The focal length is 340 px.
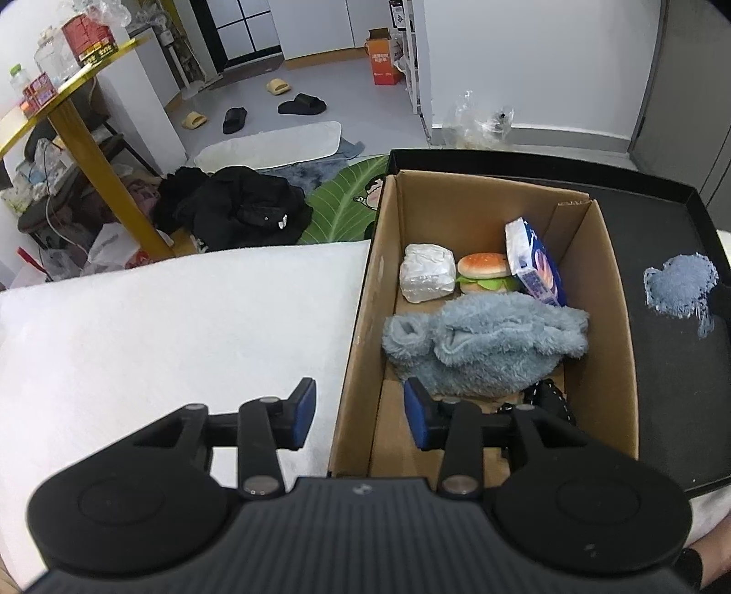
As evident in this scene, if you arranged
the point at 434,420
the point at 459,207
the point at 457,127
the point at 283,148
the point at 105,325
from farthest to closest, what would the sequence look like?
the point at 283,148, the point at 457,127, the point at 105,325, the point at 459,207, the point at 434,420

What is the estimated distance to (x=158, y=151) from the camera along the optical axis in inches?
43.38

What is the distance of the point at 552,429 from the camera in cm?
8.0

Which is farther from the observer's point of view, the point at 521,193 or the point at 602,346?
the point at 521,193

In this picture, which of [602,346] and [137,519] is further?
[602,346]

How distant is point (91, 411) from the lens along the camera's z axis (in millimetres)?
256

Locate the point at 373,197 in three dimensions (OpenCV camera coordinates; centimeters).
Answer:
(3.6, -31.5, 96.4)

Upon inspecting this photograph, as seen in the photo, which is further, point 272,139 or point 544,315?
point 272,139

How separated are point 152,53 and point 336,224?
6.577ft

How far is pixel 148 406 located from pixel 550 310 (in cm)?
32.4

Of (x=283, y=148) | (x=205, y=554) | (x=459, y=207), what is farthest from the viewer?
(x=283, y=148)

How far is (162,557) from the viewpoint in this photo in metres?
0.04

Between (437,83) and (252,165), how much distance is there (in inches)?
28.51

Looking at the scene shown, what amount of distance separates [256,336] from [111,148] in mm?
1079

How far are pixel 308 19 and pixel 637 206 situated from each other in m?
2.07

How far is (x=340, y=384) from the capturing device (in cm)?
24.5

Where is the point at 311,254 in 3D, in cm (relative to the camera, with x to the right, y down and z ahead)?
(-4.6, -4.7, 31.4)

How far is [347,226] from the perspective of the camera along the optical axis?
0.92 meters

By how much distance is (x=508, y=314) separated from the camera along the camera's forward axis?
0.535ft

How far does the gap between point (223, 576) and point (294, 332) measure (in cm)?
24.2

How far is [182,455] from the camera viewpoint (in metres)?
0.07

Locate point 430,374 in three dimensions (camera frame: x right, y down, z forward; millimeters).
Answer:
(42, 42, 201)

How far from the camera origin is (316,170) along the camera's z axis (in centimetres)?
107.3
